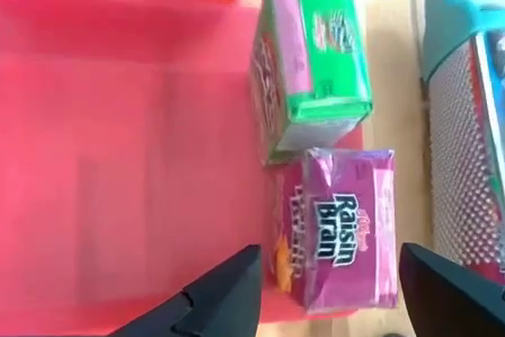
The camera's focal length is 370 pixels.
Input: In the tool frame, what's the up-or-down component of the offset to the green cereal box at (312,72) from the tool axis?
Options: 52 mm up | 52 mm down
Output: 52 mm up
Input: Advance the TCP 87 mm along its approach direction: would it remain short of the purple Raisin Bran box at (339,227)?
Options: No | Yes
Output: No
